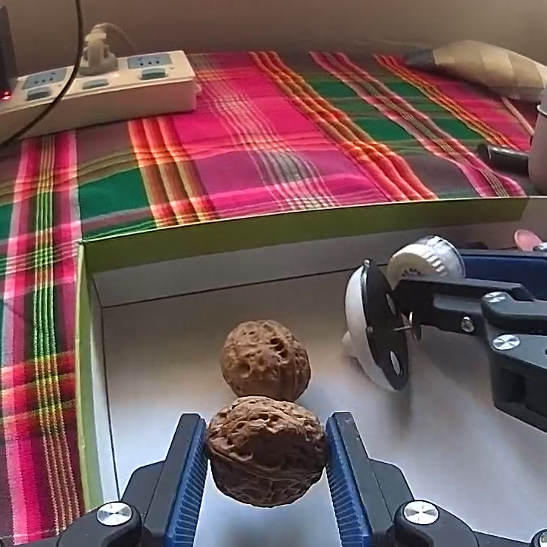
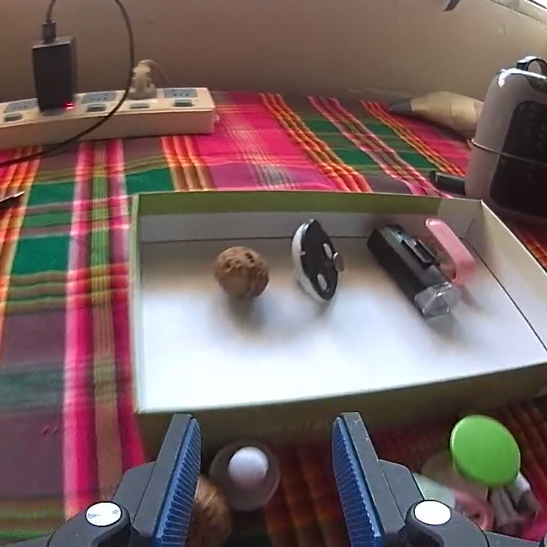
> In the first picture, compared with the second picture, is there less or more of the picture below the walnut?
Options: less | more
less
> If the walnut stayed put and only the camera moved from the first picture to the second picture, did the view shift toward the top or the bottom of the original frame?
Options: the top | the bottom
the bottom
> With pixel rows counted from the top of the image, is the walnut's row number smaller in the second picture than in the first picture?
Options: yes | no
yes
